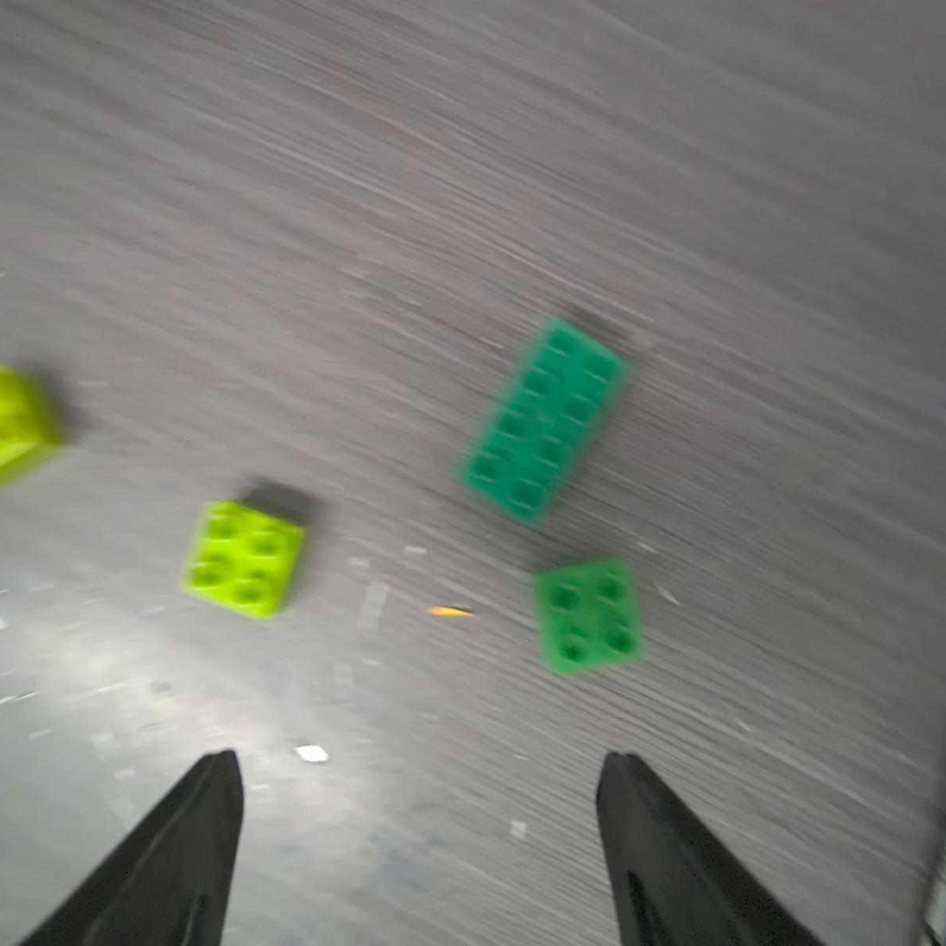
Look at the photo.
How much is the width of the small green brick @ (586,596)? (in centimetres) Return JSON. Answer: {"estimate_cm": 3.4}
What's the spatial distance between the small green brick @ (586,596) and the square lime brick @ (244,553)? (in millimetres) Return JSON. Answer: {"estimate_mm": 121}
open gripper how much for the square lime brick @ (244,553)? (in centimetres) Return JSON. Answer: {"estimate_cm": 3.7}
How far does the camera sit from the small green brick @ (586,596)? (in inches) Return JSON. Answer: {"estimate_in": 7.2}
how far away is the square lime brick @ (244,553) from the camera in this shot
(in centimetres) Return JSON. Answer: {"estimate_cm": 19.0}
